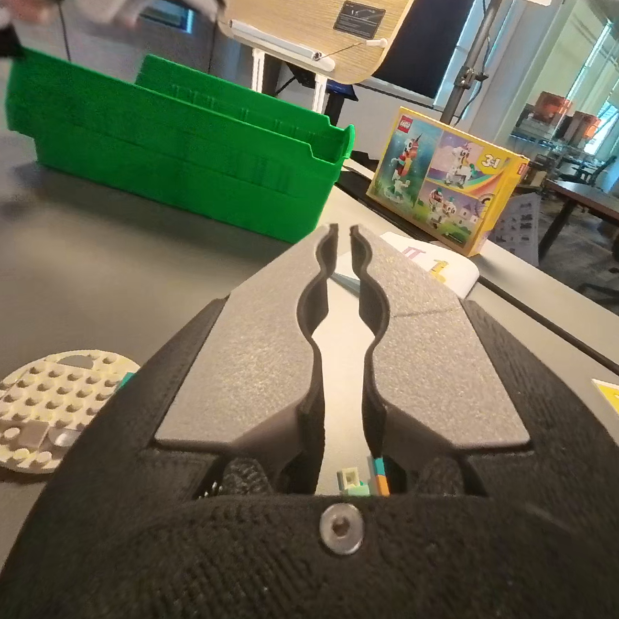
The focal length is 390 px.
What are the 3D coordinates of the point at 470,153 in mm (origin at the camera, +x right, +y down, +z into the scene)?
(211, -203, 455)

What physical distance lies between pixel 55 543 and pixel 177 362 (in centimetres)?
3.3

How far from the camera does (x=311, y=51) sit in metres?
0.477

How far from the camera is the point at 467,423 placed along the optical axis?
0.222 feet

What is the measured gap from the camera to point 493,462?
6.3 cm

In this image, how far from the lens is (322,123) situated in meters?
0.487

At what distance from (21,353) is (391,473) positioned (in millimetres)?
194

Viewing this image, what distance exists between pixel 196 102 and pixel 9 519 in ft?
1.588

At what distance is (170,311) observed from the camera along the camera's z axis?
0.863 ft

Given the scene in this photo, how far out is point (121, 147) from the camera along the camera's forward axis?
1.139ft

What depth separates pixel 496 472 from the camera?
6.1 centimetres

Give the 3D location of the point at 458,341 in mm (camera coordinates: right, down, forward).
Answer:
(33, 6, 82)

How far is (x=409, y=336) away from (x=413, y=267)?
2.8cm

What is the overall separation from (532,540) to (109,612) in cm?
5.1

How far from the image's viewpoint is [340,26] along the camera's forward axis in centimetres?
47.8

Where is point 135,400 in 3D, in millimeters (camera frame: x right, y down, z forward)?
(-31, 16, 78)

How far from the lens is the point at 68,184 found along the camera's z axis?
36.2 centimetres
